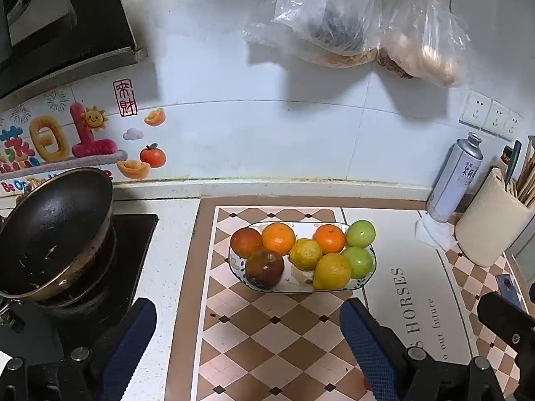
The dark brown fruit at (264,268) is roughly 6 centimeters across.
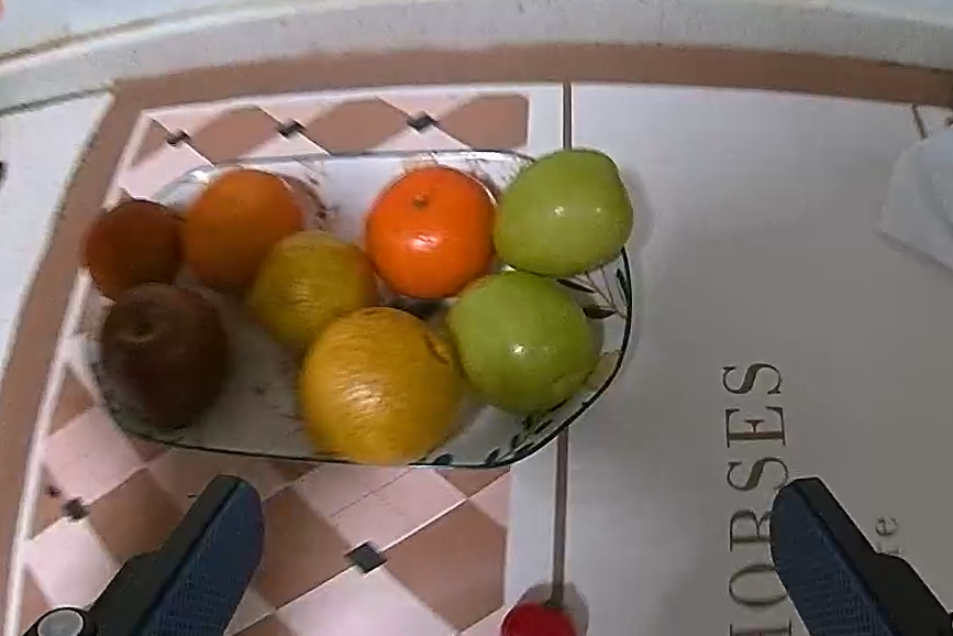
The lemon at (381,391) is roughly 6 centimeters across.
